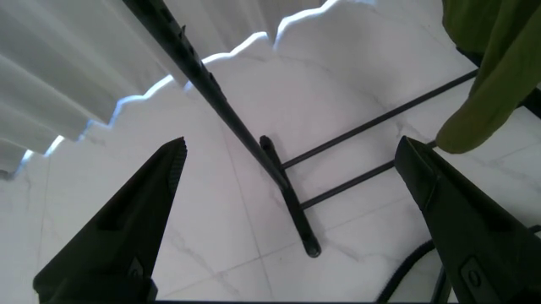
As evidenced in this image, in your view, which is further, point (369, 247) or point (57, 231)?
point (57, 231)

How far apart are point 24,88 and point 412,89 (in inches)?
51.93

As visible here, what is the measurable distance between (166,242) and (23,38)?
2.556 ft

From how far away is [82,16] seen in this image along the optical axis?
0.86m

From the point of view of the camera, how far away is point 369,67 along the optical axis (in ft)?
3.13

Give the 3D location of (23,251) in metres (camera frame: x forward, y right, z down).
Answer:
(1.029, -0.931, 0.372)

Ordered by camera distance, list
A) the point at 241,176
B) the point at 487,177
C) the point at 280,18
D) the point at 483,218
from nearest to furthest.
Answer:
the point at 483,218, the point at 487,177, the point at 241,176, the point at 280,18

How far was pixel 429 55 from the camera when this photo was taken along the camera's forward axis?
0.91 m

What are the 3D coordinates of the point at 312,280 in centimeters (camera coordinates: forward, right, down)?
(71.6, 11.3, 33.4)

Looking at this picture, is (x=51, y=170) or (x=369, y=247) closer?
(x=369, y=247)

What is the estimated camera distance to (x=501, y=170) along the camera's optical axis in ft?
2.31

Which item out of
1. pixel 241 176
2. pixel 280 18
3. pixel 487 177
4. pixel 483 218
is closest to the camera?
pixel 483 218

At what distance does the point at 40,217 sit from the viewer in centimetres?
107.8

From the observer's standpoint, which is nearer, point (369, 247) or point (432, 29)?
point (369, 247)

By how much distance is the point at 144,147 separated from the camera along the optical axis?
1.08 metres

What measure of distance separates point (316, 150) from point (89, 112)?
92.4 centimetres

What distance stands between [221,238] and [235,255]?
0.07 meters

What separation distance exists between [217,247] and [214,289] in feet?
0.38

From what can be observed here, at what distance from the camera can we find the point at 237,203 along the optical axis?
2.856ft

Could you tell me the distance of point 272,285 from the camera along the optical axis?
739 millimetres

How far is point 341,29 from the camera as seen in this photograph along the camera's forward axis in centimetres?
106.4

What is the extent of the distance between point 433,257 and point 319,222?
287 mm

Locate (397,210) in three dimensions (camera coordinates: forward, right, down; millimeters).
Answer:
(732, 343, 154)
